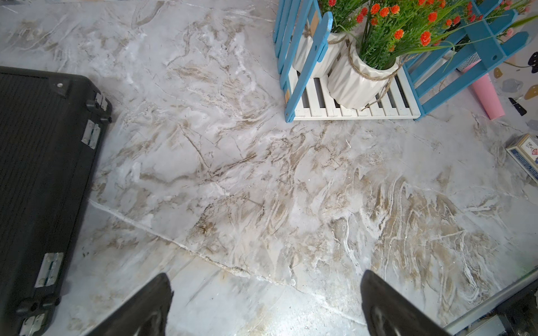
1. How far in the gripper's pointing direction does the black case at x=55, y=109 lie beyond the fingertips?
About 17.8 cm along the axis.
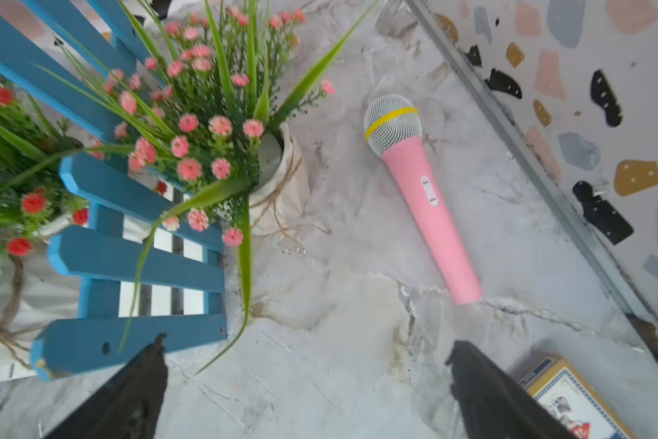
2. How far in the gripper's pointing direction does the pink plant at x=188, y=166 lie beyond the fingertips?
About 6.6 cm along the axis.
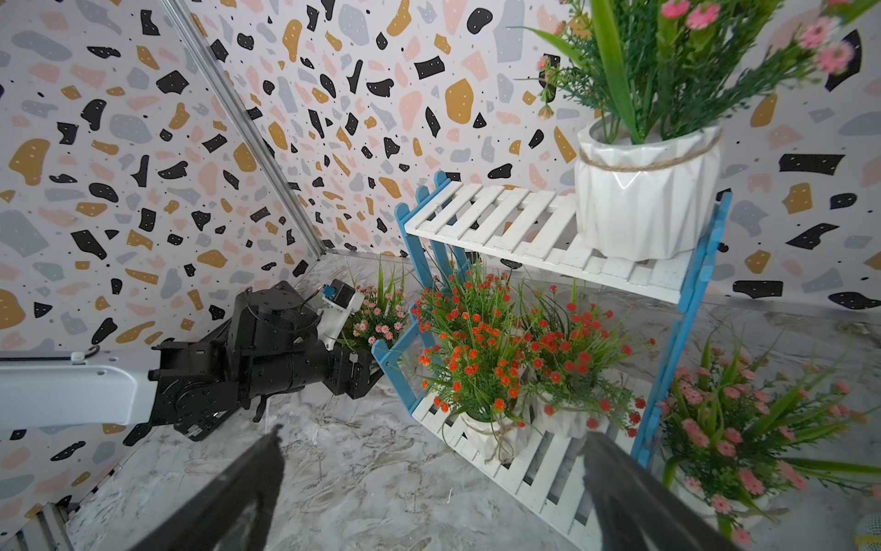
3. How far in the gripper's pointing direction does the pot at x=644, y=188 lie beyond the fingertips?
About 13.9 cm along the axis.
